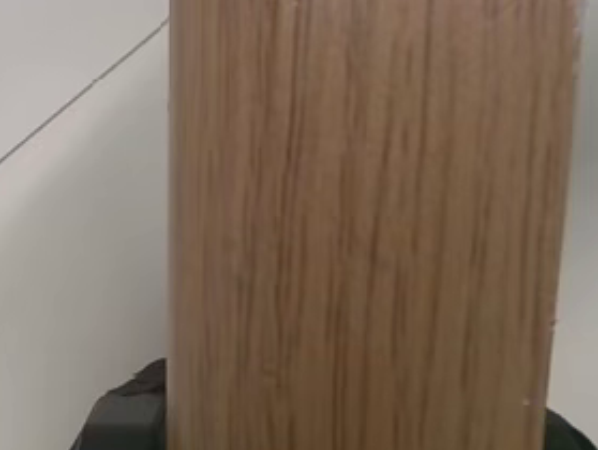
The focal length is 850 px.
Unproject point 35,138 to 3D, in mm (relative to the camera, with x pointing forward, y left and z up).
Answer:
(260, 81, 27)

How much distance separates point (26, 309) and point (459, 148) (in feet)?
0.574

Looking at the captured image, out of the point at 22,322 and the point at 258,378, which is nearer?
the point at 258,378

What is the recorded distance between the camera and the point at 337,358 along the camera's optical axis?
6.2cm

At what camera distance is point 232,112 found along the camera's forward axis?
0.064 m

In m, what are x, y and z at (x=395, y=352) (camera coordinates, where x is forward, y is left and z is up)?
(0.062, -0.007, -0.009)

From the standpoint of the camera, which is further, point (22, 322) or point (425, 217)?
point (22, 322)

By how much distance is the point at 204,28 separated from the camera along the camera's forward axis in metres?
0.065

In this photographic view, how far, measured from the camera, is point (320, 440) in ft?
0.204

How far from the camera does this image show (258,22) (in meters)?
0.064

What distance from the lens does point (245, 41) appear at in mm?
64

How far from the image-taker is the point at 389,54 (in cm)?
6.4

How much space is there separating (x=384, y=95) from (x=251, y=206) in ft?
0.041

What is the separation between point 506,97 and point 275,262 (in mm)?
21

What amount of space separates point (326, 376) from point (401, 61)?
0.077 ft

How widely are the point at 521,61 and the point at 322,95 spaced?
1.5 cm

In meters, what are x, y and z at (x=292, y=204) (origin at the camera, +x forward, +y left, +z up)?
(0.063, 0.001, 0.001)

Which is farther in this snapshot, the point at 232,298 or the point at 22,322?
the point at 22,322

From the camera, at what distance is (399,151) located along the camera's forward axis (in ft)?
0.208

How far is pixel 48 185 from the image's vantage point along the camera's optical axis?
0.247 m
